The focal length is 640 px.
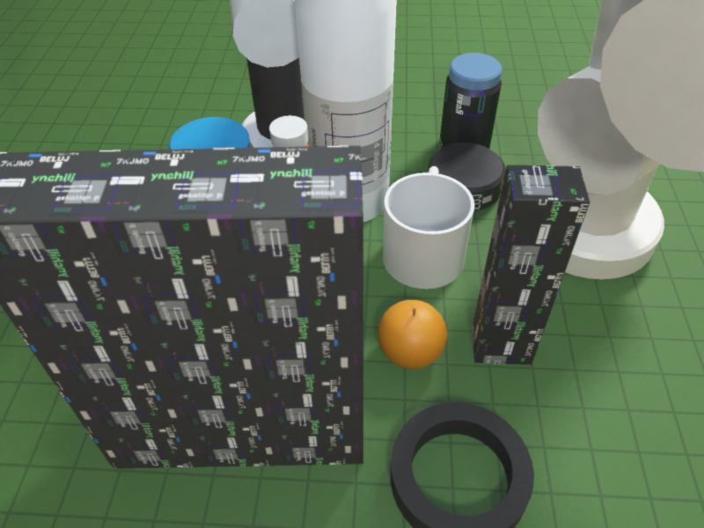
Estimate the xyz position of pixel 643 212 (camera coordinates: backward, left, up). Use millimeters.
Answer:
(-650, -297, 52)

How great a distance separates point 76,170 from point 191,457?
0.261 metres

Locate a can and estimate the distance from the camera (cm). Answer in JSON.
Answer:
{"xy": [472, 171], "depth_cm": 69.7}

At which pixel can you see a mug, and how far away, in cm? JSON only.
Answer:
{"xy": [426, 213], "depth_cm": 66.7}

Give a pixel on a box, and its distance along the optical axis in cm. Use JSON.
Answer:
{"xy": [194, 298], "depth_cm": 35.2}

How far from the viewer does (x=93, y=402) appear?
434 millimetres

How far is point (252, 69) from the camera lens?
680mm

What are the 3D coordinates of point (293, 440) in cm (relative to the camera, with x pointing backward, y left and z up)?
(-48.0, 4.4, -13.2)

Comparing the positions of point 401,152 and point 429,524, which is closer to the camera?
point 429,524

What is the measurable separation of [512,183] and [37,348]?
0.322 m

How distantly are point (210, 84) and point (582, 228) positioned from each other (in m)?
0.533

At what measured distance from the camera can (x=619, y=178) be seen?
0.539m

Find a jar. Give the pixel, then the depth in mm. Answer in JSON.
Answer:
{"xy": [471, 99], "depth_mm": 695}

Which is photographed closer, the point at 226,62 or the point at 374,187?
the point at 374,187

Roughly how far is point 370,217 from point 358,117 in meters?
0.135

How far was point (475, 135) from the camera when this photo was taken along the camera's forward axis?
730mm

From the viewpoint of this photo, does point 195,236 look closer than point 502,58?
Yes

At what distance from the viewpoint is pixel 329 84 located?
1.864ft

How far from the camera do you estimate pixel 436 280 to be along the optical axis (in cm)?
62.4

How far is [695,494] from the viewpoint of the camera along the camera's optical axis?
0.493 metres

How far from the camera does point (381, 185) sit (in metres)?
0.675
